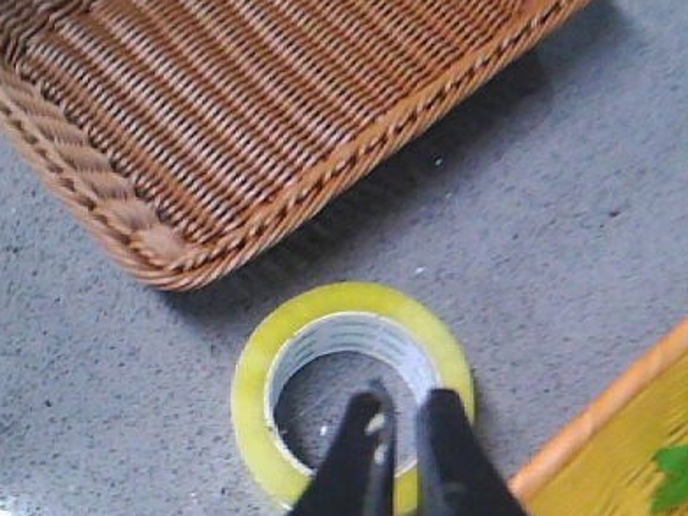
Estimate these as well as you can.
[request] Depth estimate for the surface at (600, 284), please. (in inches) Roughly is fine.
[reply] 19
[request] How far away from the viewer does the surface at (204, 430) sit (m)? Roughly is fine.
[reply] 0.43
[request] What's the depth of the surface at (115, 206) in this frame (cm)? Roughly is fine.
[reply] 42
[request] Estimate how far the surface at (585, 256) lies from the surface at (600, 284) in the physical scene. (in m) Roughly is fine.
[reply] 0.02
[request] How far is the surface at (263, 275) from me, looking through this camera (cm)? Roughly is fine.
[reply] 47
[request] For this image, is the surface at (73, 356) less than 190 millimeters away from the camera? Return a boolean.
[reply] False
